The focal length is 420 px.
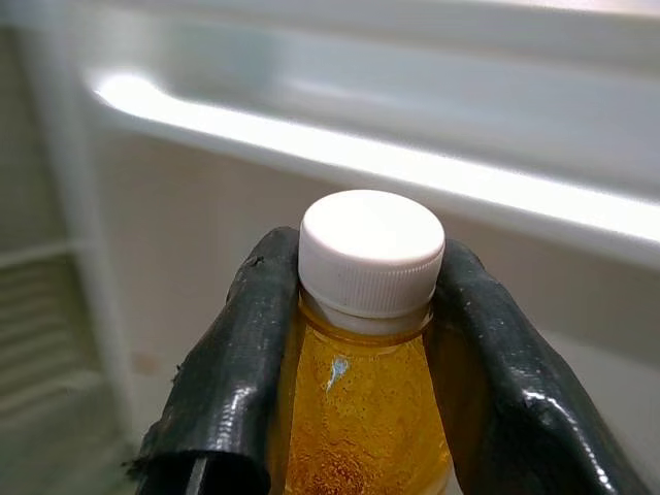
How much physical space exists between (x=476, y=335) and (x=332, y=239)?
2.8 centimetres

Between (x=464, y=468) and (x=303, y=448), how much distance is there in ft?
0.140

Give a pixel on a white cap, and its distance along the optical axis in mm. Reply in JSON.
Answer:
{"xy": [369, 252], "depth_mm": 71}

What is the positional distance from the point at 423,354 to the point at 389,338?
0.034 feet

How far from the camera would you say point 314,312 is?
0.257ft

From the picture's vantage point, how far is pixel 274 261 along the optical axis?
0.258 ft

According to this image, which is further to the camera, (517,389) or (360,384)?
(360,384)

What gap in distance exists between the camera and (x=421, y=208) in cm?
8.7

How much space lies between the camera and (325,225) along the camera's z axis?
78 millimetres

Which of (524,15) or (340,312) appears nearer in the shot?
(340,312)

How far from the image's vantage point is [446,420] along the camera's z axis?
79 millimetres

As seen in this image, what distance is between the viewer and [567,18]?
0.121 meters

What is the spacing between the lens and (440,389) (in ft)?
0.257

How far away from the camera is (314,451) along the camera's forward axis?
99 millimetres

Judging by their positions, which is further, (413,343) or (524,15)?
(524,15)

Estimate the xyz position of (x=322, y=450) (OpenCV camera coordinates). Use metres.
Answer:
(-0.001, 0.049, 0.098)

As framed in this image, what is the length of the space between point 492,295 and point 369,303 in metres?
0.021

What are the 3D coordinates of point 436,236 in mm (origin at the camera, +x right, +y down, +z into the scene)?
(20, -1, 78)
